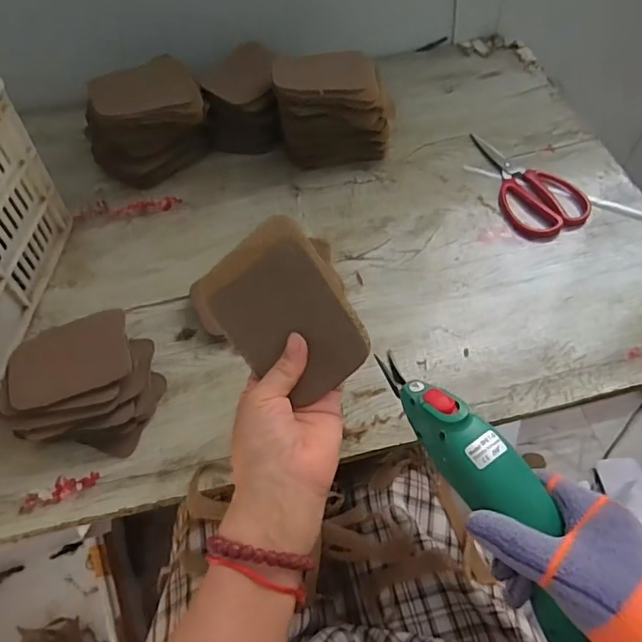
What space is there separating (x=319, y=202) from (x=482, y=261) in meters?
0.216

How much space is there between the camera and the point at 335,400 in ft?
1.278

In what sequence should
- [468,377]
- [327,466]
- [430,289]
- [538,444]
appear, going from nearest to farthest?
[327,466] < [468,377] < [430,289] < [538,444]

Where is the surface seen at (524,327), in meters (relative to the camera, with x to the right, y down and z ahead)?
(0.216, 0.007, 0.558)

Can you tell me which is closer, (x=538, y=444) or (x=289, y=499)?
(x=289, y=499)

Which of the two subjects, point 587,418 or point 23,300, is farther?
point 587,418

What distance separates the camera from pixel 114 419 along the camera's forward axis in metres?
0.465

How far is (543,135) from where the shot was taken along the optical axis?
73.3 centimetres

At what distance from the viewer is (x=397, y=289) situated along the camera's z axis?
59.1cm

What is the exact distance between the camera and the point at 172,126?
25.20 inches

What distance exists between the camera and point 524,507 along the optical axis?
319mm

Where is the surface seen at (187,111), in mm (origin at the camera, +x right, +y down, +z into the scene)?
(-162, -255, 640)

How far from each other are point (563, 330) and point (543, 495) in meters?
0.275

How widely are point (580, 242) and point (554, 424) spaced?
57.3 cm

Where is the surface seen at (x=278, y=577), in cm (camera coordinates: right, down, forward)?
(-2.5, 15.4, 31.4)

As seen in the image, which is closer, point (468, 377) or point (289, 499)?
point (289, 499)

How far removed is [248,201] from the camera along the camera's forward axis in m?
0.680

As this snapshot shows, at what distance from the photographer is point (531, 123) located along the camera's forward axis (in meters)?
0.749

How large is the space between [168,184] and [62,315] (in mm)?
234

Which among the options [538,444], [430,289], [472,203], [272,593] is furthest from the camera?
[538,444]

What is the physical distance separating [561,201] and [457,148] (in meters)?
0.158

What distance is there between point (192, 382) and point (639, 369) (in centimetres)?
44.9

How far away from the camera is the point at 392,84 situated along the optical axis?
0.811 meters
